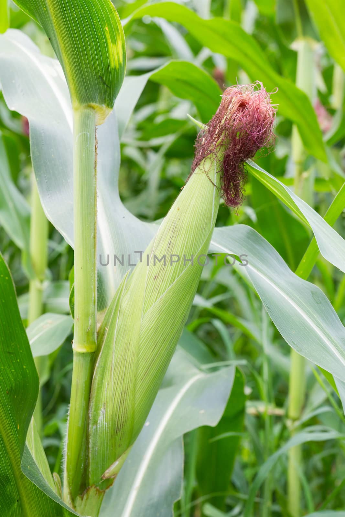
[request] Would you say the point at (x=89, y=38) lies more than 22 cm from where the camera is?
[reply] Yep
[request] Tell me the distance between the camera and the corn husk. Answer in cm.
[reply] 42.0
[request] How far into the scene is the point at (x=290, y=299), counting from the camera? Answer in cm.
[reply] 45.6
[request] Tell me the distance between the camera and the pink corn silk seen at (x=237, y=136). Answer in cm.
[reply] 44.3
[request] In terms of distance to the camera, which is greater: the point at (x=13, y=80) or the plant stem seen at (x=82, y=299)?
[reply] point at (x=13, y=80)
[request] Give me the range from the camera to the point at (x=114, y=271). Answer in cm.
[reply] 49.0
